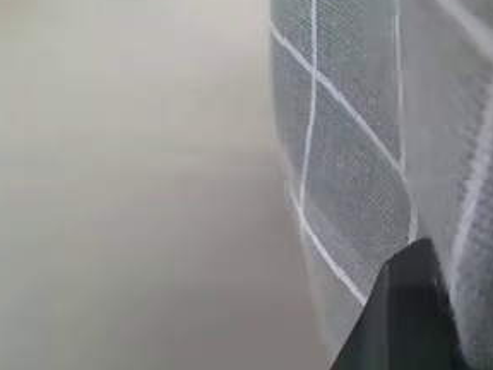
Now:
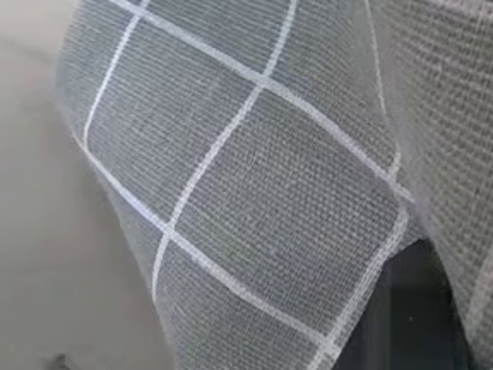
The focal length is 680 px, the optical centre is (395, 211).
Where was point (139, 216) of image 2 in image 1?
hidden
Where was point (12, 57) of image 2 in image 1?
[239, 152]
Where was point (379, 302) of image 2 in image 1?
on the gripper
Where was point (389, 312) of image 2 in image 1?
on the gripper
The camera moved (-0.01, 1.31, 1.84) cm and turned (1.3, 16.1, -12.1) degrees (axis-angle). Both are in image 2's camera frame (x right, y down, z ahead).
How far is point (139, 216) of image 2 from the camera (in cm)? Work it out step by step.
Match in image 1: hidden, so can't triangulate
Depth by eye ≈ 14.5 cm
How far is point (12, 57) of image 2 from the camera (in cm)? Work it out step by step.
Match in image 1: (239, 152)
Lens distortion: too large to triangulate
Depth by eye ≈ 21.8 cm
